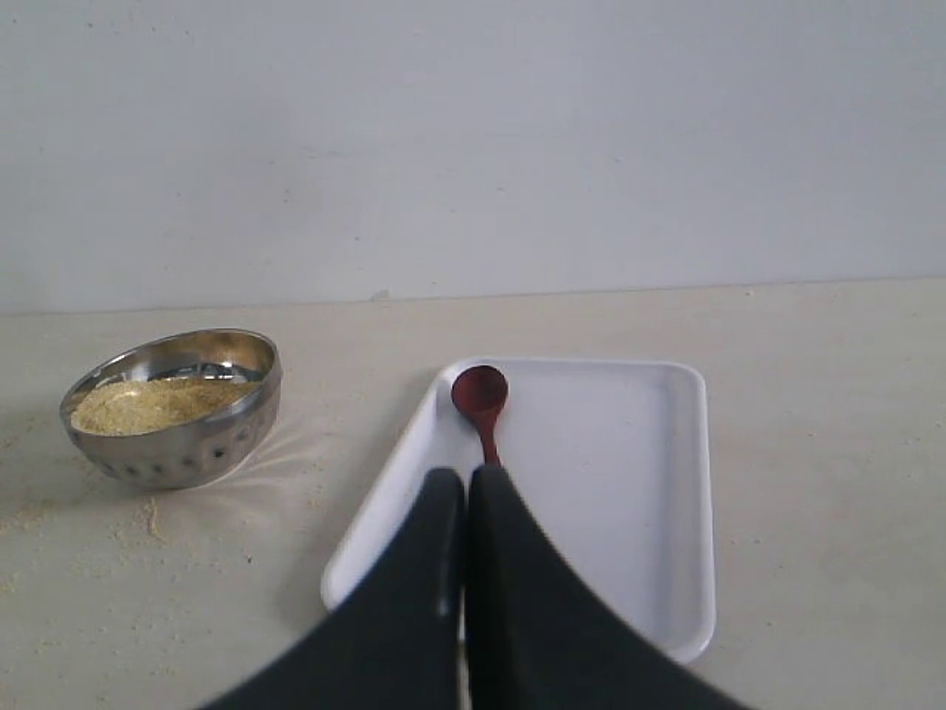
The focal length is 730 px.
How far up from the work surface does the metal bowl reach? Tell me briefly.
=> I'd say 2.6 inches.
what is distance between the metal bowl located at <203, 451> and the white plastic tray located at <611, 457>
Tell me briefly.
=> Estimated: 10.1 inches.
